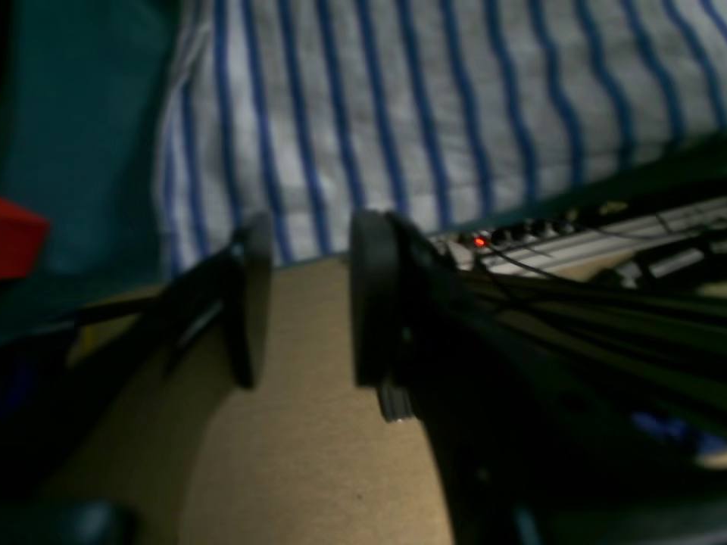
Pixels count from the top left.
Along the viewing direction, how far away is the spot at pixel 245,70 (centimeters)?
17.9 cm
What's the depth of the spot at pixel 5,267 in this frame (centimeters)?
16.8 cm
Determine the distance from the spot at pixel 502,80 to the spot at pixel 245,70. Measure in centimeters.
11.2 cm
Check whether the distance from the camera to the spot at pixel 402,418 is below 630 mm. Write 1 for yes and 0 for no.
0
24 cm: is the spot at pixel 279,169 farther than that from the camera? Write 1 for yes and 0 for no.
0
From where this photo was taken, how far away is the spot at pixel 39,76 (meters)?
0.181 m
